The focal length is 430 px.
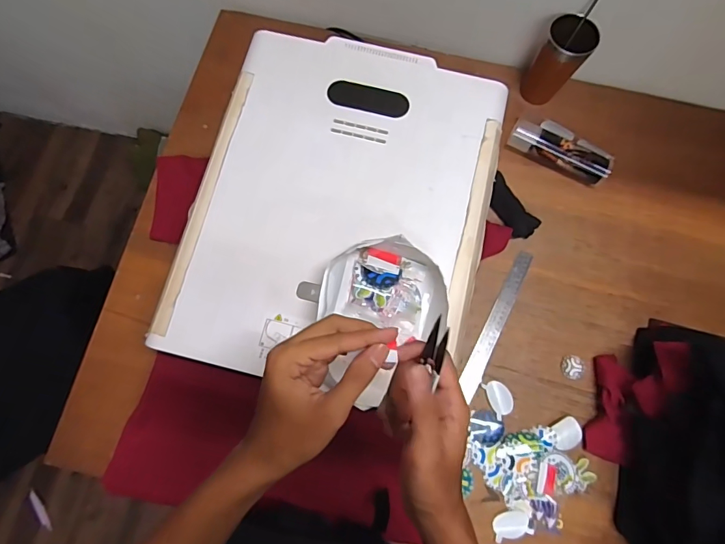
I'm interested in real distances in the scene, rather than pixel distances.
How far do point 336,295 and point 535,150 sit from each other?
49.7 centimetres

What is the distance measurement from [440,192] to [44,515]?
1599mm

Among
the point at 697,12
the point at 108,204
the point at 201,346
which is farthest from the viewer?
the point at 108,204

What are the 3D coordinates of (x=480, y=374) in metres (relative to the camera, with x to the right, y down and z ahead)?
(0.194, 0.169, 0.714)

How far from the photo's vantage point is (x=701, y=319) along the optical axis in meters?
0.750

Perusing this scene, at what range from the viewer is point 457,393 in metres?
0.347

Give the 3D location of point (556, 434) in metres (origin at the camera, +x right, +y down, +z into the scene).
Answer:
(0.306, 0.257, 0.691)

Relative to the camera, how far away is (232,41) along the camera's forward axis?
87.3 centimetres

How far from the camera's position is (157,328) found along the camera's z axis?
0.552 metres

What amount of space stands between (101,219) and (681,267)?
181.1cm

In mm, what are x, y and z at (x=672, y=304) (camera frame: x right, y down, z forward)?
(542, 56, 770)

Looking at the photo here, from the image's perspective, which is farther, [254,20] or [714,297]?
[254,20]

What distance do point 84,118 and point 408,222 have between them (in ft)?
5.752

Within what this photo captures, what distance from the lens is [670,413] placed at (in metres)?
0.599

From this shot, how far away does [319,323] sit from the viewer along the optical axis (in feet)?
1.143

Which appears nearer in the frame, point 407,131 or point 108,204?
point 407,131

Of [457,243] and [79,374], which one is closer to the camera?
[457,243]

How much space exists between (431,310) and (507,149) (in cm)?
43.2

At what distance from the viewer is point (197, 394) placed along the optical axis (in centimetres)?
61.6

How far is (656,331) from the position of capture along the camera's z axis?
2.402 ft

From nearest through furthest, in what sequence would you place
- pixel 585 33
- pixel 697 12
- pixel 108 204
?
pixel 585 33 < pixel 697 12 < pixel 108 204

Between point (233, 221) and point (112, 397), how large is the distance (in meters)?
0.377

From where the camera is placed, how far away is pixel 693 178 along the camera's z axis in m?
0.863
